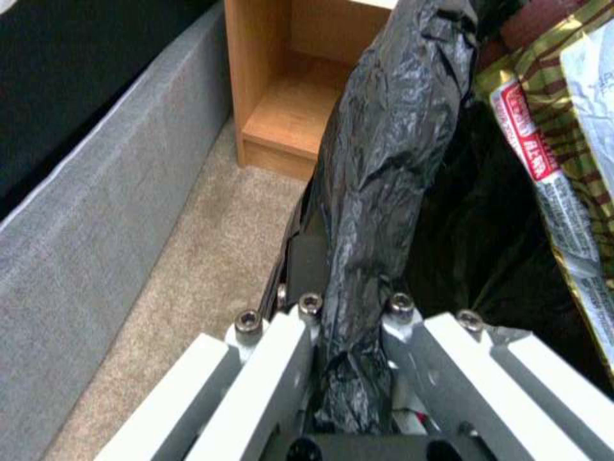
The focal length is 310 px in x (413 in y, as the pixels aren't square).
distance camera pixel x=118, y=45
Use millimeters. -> Approximately 423mm.
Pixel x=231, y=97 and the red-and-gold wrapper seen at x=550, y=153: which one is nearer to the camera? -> The red-and-gold wrapper seen at x=550, y=153 is closer.
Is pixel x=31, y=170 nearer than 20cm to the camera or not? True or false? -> False
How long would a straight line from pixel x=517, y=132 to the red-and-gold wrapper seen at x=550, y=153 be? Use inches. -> Roughly 0.5in in a straight line.
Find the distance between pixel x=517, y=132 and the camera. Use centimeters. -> It's about 12.2cm away.
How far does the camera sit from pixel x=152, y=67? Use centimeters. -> I'd estimate 49.7cm.
